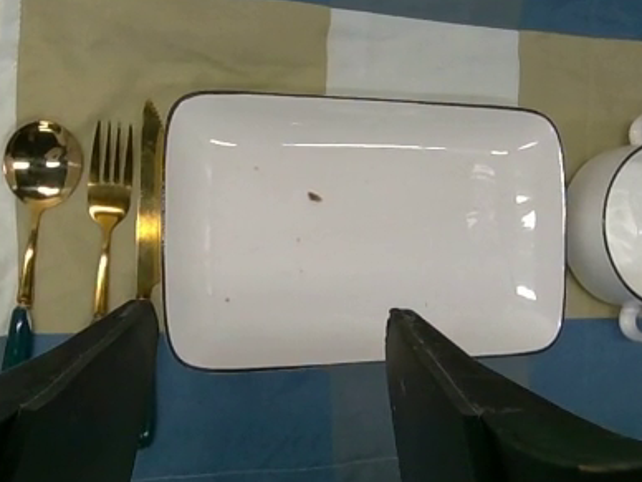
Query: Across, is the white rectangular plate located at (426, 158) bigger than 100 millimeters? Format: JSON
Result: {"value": true}
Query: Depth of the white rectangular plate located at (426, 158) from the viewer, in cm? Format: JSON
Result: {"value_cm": 40.5}
